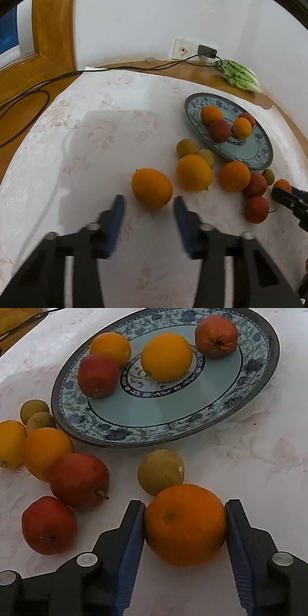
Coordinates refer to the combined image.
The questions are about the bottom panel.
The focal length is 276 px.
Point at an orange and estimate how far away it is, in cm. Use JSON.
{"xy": [186, 524], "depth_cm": 10.1}
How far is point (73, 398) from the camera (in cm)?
20.2
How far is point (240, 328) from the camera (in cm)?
21.3
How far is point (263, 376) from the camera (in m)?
0.16
